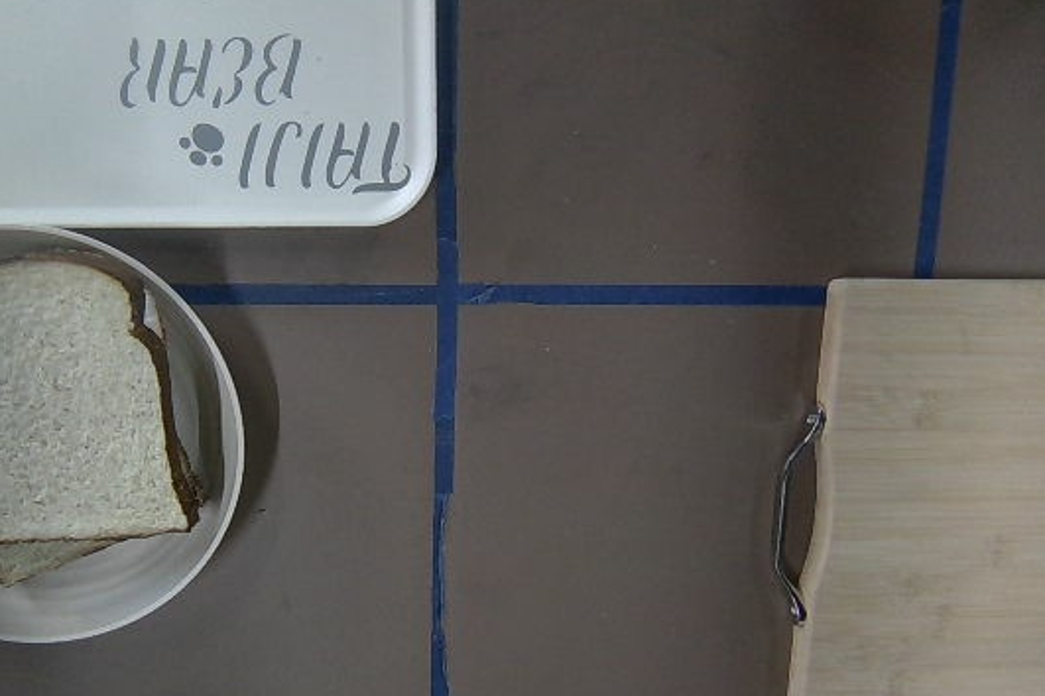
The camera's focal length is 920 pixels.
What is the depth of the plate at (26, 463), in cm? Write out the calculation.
Physical size ≈ 20.2 cm
Edges: (26, 227), (26, 639)
Apparent size = 639 − 227 = 412 px
Distance = focal length × physical size / apparent size = 920 × 20.2 / 412 = 45.1 cm
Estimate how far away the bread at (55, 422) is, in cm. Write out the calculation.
Physical size ≈ 14.1 cm
Edges: (6, 260), (93, 549)
Apparent size = √((93 − 6)² + (549 − 260)²) = 302 px
Distance = focal length × physical size / apparent size = 920 × 14.1 / 302 = 43.0 cm
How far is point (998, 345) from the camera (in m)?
0.448
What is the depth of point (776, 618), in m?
0.491
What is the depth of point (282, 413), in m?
0.461
